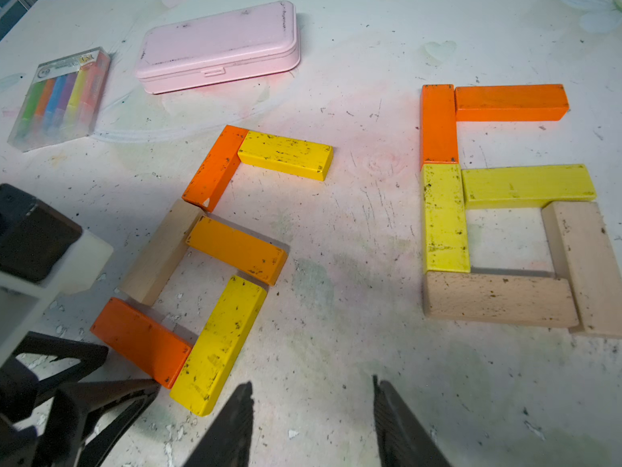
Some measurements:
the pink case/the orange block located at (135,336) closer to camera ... The orange block
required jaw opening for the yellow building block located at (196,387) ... 3.3 cm
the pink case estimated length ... 19.9 cm
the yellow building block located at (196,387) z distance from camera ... 19.1 cm
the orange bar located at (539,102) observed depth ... 24.0 cm
